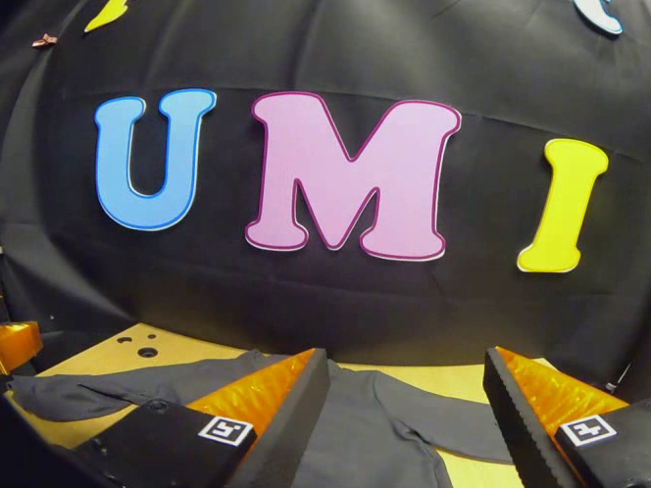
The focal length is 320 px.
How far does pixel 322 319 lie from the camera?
0.627 m

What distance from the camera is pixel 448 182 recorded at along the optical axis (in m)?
0.480

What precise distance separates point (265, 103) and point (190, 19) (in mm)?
313

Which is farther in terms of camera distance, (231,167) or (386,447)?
(231,167)

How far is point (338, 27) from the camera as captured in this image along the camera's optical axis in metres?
0.420

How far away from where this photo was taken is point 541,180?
1.490ft

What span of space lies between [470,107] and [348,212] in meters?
0.288

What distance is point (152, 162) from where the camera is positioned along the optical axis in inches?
20.82

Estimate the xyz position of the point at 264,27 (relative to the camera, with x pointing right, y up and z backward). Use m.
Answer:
(-0.144, 0.425, -0.432)

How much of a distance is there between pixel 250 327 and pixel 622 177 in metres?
0.891

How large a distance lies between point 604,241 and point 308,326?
2.213ft

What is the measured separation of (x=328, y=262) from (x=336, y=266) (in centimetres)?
1.6

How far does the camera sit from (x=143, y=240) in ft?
1.995

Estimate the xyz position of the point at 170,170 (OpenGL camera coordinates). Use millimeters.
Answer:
(-300, 144, -524)

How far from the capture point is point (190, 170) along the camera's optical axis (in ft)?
1.707

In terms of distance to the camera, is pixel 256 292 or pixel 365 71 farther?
pixel 256 292

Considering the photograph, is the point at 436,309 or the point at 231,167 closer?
the point at 231,167

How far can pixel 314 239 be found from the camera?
0.542 meters

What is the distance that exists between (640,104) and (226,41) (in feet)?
2.887

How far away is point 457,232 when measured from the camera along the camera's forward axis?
20.07 inches

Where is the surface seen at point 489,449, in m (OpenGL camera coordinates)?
(0.222, -0.382, -0.345)
